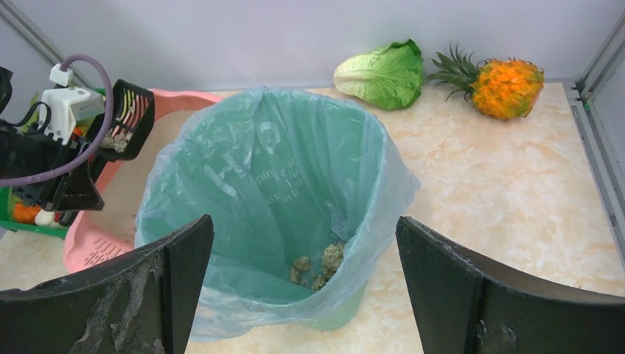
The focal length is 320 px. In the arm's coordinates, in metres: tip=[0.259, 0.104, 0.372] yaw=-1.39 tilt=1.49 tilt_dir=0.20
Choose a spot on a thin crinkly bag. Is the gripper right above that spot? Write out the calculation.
Thin crinkly bag: pixel (281, 162)
Spot straight below the gripper: (333, 286)
Gap right in the image ≈ -0.070 m
Gap up in the image ≈ 0.184 m
Image right, in the arm's axes = (cos(yaw), sin(yaw)) = (cos(-1.39), sin(-1.39)) = (0.180, -0.984)
Image up, in the arm's axes = (-sin(yaw), cos(yaw)) = (0.984, 0.180)
Move = gap right · image right + gap up · image up = -0.070 · (0.180, -0.984) + 0.184 · (0.984, 0.180) = (0.168, 0.102) m
Target = tip + move = (0.259, 0.104) + (0.168, 0.102) = (0.427, 0.206) m
Distance to move = √(0.168² + 0.102²) = 0.197 m
Lined up (within 0.02 m)? 0.197 ≥ 0.02, so no
